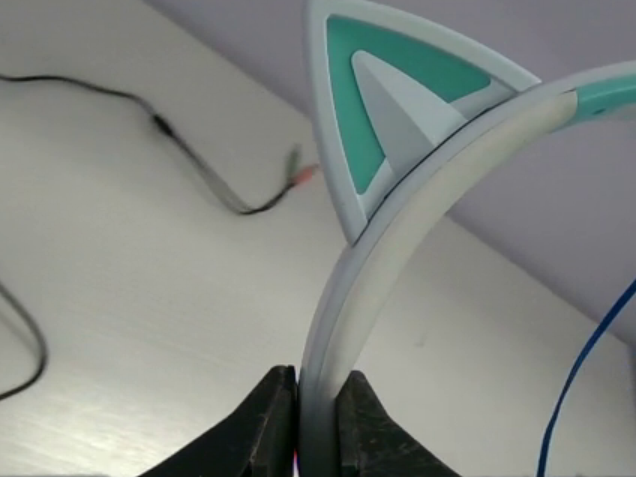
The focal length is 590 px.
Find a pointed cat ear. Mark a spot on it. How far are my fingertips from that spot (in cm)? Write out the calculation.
Where the fingertips would meet: pixel (317, 380), depth ≈ 14.9 cm
Pointed cat ear: pixel (401, 81), depth ≈ 12.3 cm
Ahead = object depth − fingertip depth = 12.3 − 14.9 = -2.6 cm
Right of the fingertips ≈ 1.9 cm
Down from the fingertips ≈ -6.5 cm
Distance = √(ahead² + right² + down²) = √((-2.6)² + 1.9² + (-6.5)²) = 7.3 cm
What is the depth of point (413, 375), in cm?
58.6
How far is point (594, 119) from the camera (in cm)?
13.0
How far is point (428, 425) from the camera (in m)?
0.58
